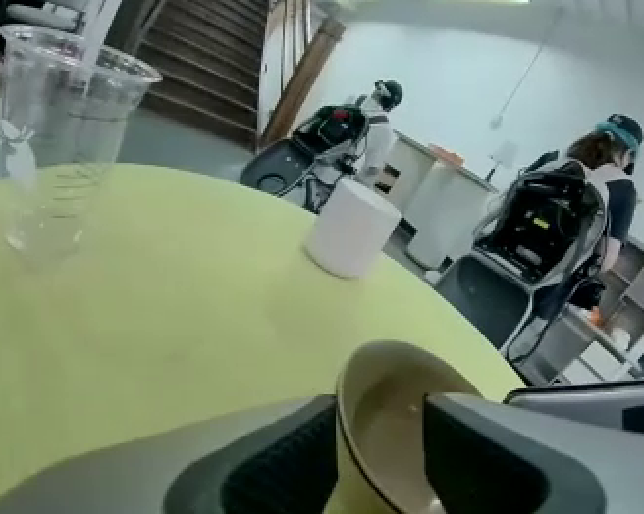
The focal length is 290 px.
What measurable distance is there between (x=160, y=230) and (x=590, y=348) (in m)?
1.878

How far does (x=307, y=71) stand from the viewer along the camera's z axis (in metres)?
2.186

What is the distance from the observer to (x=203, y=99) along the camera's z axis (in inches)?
90.04

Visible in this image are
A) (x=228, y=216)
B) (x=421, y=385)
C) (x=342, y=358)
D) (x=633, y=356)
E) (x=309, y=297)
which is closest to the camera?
(x=421, y=385)

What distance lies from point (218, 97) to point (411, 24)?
251.7 centimetres

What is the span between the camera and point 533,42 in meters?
1.800

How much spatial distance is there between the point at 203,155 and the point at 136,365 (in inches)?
75.09

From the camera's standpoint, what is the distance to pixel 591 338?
123.9 centimetres

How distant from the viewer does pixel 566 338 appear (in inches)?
54.13

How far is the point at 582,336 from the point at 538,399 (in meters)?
1.877

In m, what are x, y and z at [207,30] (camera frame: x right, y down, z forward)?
(-1.246, -2.248, 2.558)

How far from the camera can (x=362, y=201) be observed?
0.974ft

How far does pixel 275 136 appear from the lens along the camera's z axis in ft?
7.903

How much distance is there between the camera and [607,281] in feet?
4.228

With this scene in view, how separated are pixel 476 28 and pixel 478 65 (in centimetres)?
52.0

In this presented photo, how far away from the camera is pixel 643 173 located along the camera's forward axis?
1.162 meters

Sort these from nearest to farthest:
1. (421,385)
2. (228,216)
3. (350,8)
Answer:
(421,385), (228,216), (350,8)

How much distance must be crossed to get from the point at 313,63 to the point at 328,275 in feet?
7.913

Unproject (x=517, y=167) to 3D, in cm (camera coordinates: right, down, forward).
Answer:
(146.4, -69.7, 188.8)

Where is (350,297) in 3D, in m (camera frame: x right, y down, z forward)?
(0.029, 0.043, 0.310)

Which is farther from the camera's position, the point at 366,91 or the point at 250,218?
the point at 366,91

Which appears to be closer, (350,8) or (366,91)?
(366,91)
